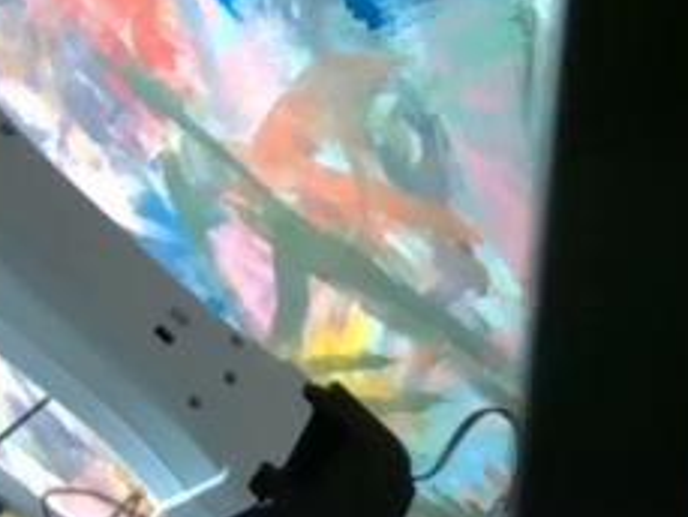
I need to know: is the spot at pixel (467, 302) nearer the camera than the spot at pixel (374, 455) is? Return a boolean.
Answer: False
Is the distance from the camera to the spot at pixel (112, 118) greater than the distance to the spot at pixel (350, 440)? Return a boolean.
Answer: True
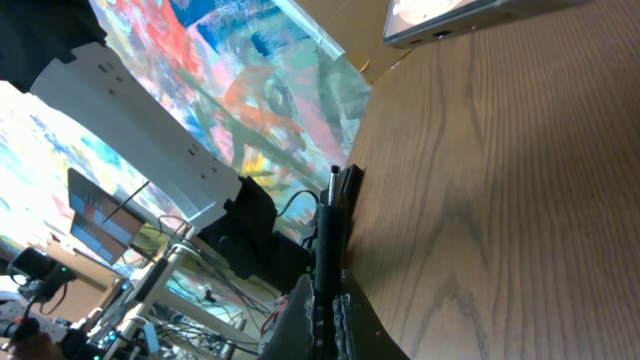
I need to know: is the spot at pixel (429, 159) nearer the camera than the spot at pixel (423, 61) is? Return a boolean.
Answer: True
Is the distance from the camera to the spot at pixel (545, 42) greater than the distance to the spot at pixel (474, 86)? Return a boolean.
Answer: False
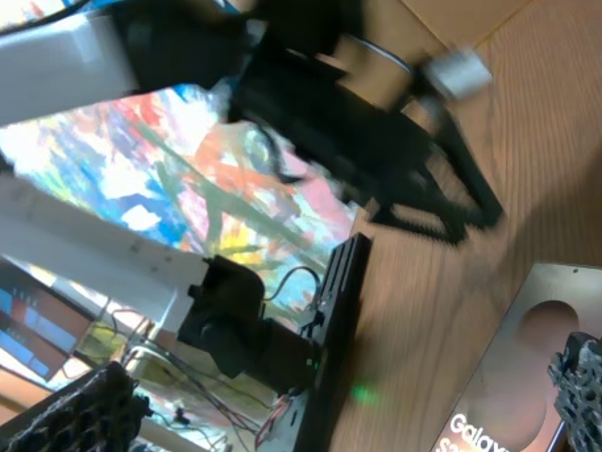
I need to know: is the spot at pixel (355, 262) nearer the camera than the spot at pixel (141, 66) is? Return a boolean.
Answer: False
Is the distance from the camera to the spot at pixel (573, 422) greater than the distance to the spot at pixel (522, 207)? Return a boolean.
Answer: False
